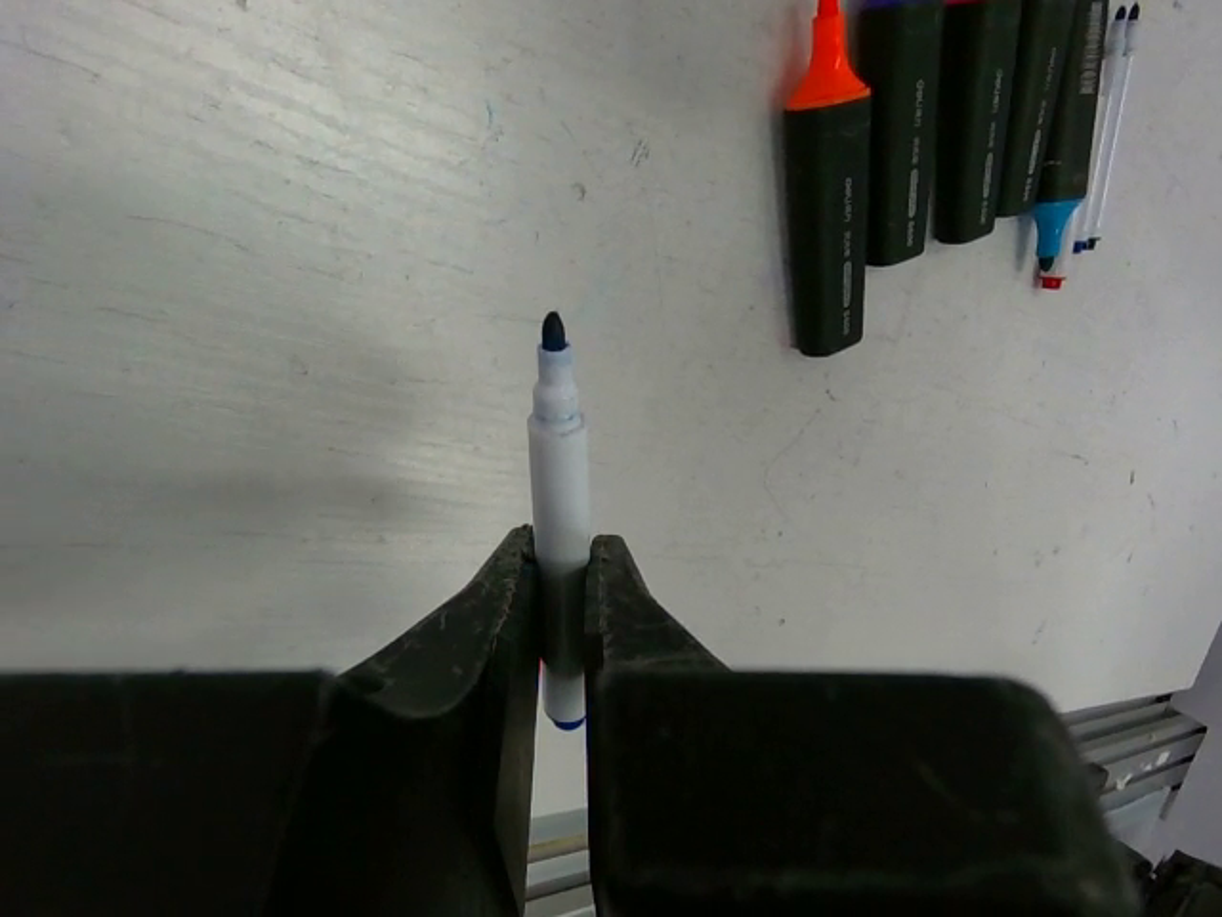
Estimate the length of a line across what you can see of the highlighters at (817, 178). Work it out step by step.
Real span ≈ 2.4 cm
Opposite edges: (783, 178), (867, 178)
Span in the image = 867 − 783 = 84 px
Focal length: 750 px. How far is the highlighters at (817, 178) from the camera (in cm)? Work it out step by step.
Distance = focal length × real span ÷ span in the image = 750 × 2.4 ÷ 84 = 21.4 cm
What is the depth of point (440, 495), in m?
0.190
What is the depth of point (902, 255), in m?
0.239
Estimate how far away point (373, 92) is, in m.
0.154
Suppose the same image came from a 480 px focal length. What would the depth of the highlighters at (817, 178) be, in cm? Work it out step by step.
Distance = focal length × real span ÷ span in the image = 480 × 2.4 ÷ 84 = 13.7 cm
